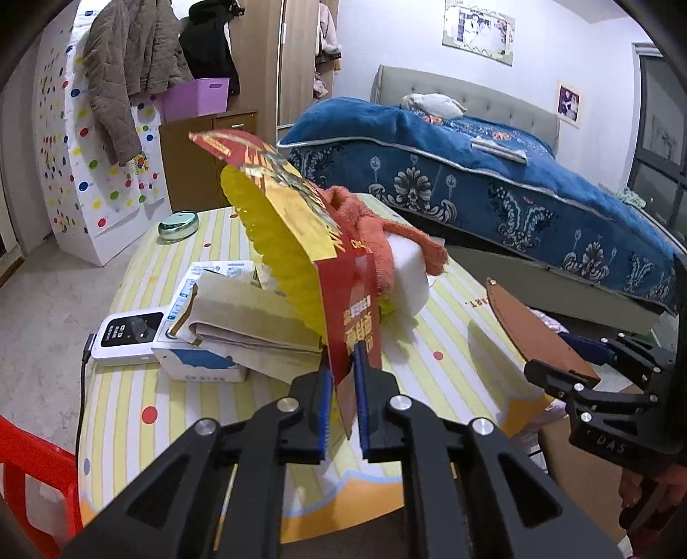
the spot at pixel (536,335) distance from viewpoint: 16.6 centimetres
striped table in frame: yes
